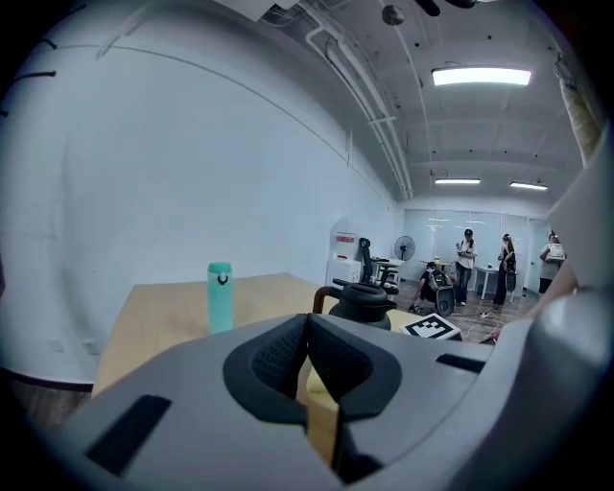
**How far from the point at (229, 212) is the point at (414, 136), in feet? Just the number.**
15.0

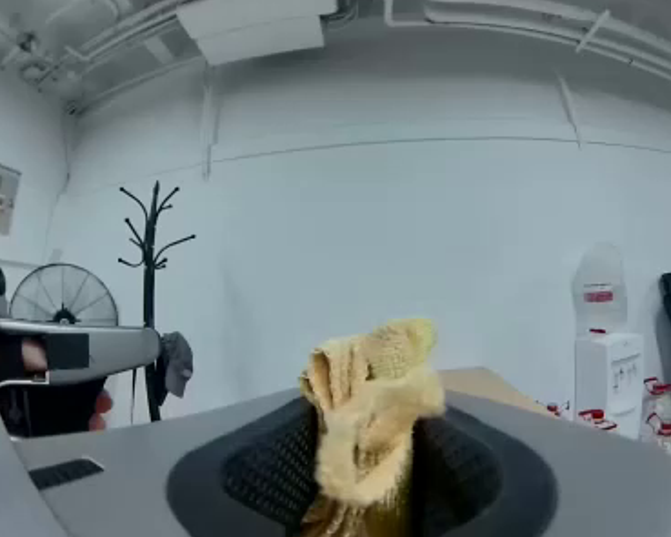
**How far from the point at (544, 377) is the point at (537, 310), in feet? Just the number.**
1.4

